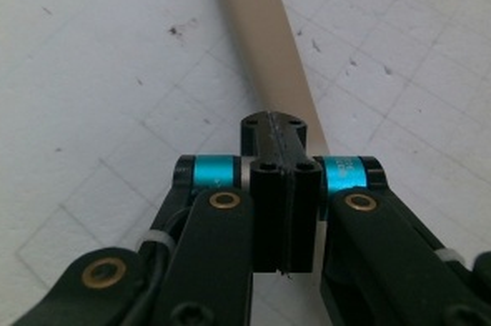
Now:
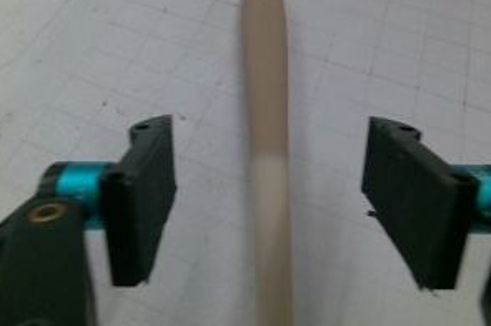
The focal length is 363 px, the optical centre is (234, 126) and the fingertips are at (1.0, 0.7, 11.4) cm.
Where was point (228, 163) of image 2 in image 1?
[441, 138]
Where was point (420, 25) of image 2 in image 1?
out of view
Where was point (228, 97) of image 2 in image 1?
[445, 60]
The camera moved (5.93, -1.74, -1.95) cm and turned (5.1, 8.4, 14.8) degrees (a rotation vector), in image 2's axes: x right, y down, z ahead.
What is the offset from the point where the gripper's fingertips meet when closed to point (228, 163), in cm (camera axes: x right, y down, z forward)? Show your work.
Match in image 1: (441, 138)
Lens distortion: small
With the camera's turn undone = (441, 138) rotated by (-5.1, -8.4, -14.8) degrees = (377, 125)
Shift in x = 377 - 228 = 149 px
Pixels from centre = 377 - 234 = 143 px
Depth = (focal length * move right - pixels from centre * move ahead) / shift = (363 * 5.93 - 143 * (-1.95)) / 149 = (2152.59 - (-278.85)) / 149 = 2431.44 / 149 = 16.3 cm
Right of the camera = (x - centre x) * depth / focal length = (228 - 234) * 16.3 / 363 = -0.3 cm
Down from the camera = (y - centre y) * depth / focal length = (163 - 126) * 16.3 / 363 = 1.7 cm
From the fingertips = (right, down, depth) - fingertips = (-0.3, 1.7, 16.3) - (1.0, 0.7, 11.4) = (-1.3, 1.0, 4.9) cm
Is that point where the fingertips would close? no
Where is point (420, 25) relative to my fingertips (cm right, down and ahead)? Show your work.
Match in image 1: out of view, so can't triangulate
Depth by eye ~ 20.6 cm
Right of the camera = (x - centre x) * depth / focal length = (420 - 234) * 20.6 / 363 = 10.6 cm
Down from the camera = (y - centre y) * depth / focal length = (25 - 126) * 20.6 / 363 = -5.7 cm
From the fingertips = (right, down, depth) - fingertips = (10.6, -5.7, 20.6) - (1.0, 0.7, 11.4) = (9.6, -6.4, 9.2) cm
Is that point where the fingertips would close? no
